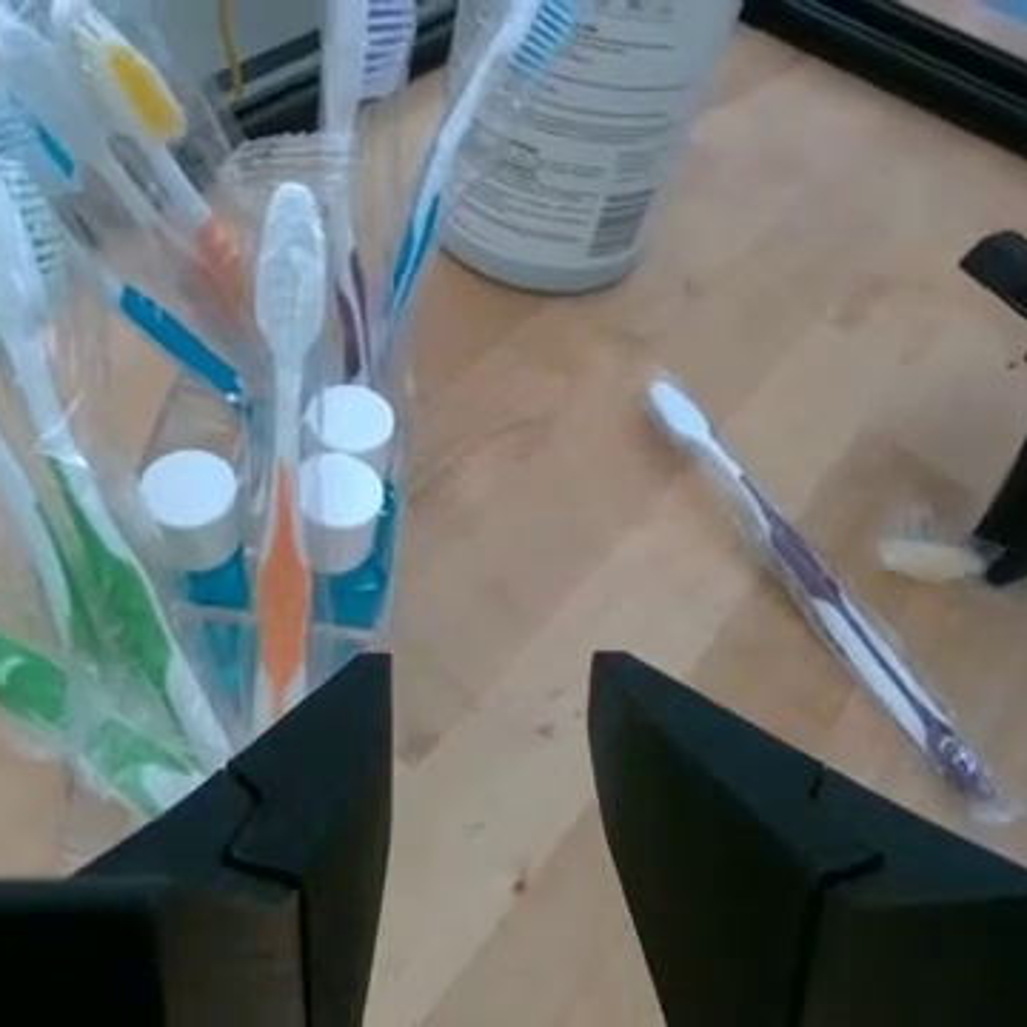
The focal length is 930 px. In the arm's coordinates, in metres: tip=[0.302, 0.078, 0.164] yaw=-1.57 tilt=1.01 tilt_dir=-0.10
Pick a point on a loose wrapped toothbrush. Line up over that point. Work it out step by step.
Loose wrapped toothbrush: pixel (823, 617)
Spot straight below the gripper: (340, 984)
Gap right in the image: about 0.162 m
Gap up in the image: about 0.118 m
Image right, in the arm's axes = (cos(yaw), sin(yaw)) = (cos(-1.57), sin(-1.57)) = (0.001, -1.000)
Image up, in the arm's axes = (-sin(yaw), cos(yaw)) = (1.000, 0.001)
Move = gap right * image right + gap up * image up = 0.162 * (0.001, -1.000) + 0.118 * (1.000, 0.001) = (0.118, -0.162) m
Goal = tip + move = (0.302, 0.078) + (0.118, -0.162) = (0.420, -0.084) m
Length of the move = sqrt(0.118^2 + (-0.162)^2) = 0.200 m
Lined up already (within 0.02 m)? 0.200 >= 0.02, so no
